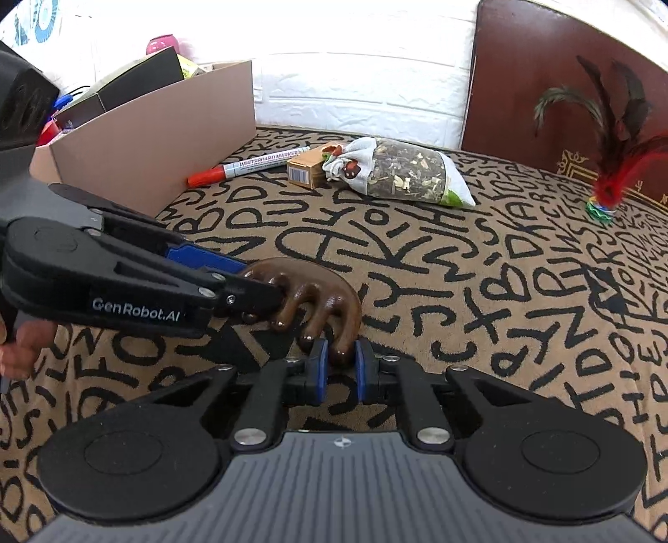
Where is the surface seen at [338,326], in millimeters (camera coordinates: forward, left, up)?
(176, 3, -32)

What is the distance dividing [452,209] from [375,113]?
25.2 cm

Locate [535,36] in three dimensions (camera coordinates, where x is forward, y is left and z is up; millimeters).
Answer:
(269, -260, 313)

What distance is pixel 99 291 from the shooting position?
0.077 meters

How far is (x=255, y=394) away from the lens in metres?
0.073

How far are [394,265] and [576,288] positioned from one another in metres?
0.155

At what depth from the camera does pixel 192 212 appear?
26.6 centimetres

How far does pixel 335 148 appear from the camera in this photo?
0.890 feet

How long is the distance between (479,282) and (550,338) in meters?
0.065

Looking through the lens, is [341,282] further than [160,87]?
No

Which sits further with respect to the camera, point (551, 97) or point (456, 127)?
point (456, 127)

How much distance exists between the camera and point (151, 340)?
162 millimetres

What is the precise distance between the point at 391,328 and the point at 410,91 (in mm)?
376

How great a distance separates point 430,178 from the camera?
0.258 metres

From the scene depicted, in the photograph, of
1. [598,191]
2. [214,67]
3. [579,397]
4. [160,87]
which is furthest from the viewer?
[214,67]

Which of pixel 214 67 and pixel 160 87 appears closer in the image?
pixel 160 87

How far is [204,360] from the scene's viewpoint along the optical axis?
0.514 feet

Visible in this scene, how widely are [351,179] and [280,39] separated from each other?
323mm

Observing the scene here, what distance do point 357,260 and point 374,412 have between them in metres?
0.111

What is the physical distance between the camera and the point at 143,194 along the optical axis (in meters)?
0.242

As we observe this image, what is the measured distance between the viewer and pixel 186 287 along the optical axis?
106 mm

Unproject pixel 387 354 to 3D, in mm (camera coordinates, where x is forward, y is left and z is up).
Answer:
(166, -24, -46)

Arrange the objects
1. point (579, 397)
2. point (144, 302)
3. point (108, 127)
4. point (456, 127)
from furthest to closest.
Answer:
1. point (456, 127)
2. point (108, 127)
3. point (579, 397)
4. point (144, 302)
